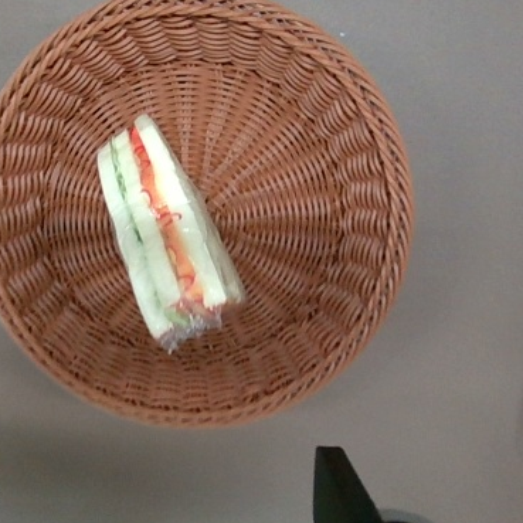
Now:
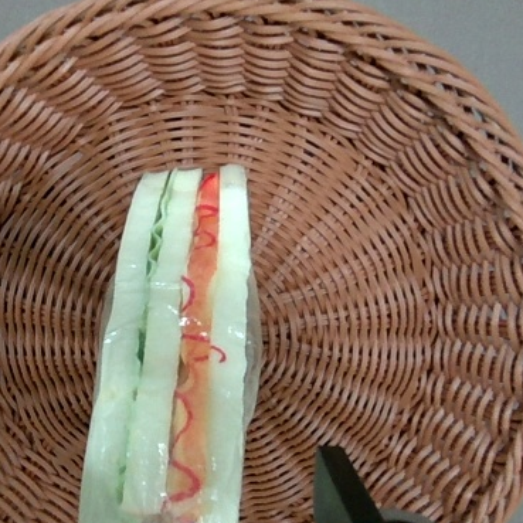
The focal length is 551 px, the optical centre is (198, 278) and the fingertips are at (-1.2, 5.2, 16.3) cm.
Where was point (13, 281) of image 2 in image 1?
[66, 256]
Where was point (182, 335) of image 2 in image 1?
[155, 219]
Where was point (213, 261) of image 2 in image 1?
[152, 172]
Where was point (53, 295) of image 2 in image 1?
[92, 250]
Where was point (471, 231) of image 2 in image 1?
[335, 111]
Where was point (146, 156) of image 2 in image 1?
[95, 140]
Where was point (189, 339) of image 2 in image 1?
[159, 218]
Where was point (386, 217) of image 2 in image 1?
[287, 116]
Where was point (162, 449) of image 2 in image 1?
[170, 274]
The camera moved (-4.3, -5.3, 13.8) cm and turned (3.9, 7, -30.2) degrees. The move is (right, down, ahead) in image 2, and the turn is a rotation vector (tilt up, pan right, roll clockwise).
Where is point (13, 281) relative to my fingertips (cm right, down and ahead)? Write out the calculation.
Same point in image 1: (66, 256)
Lens distortion: small
With the camera's turn undone = (66, 256) rotated by (-3.9, -7, 30.2) degrees = (17, 209)
Disparity in y = 209 - 281 = -72 px
Pixels from centre = 209 - 278 = -69 px
Depth = (focal length * move down - pixels from centre * move ahead) / disparity = (551 * (-5.3) - (-69) * 13.8) / (-72) = (-2920.3 - (-952.2)) / (-72) = -1968.1 / (-72) = 27.3 cm
Right of the camera = (x - centre x) * depth / focal length = (13 - 198) * 27.3 / 551 = -9.2 cm
Down from the camera = (y - centre y) * depth / focal length = (281 - 278) * 27.3 / 551 = 0.1 cm
From the fingertips = (right, down, depth) - fingertips = (-9.2, 0.1, 27.3) - (-1.2, 5.2, 16.3) = (-8.0, -5.1, 11.0) cm
Between the fingers? no
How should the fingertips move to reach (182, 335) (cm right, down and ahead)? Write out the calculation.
Same point in image 1: (155, 219)
Lens distortion: small
With the camera's turn undone = (155, 219) rotated by (-3.9, -7, 30.2) degrees = (116, 223)
Disparity in y = 223 - 335 = -112 px
Pixels from centre = 223 - 278 = -55 px
Depth = (focal length * move down - pixels from centre * move ahead) / disparity = (551 * (-5.3) - (-55) * 13.8) / (-112) = (-2920.3 - (-759)) / (-112) = -2161.3 / (-112) = 19.3 cm
Right of the camera = (x - centre x) * depth / focal length = (182 - 198) * 19.3 / 551 = -0.6 cm
Down from the camera = (y - centre y) * depth / focal length = (335 - 278) * 19.3 / 551 = 2.0 cm
From the fingertips = (right, down, depth) - fingertips = (-0.6, 2.0, 19.3) - (-1.2, 5.2, 16.3) = (0.6, -3.2, 3.0) cm
Between the fingers? no
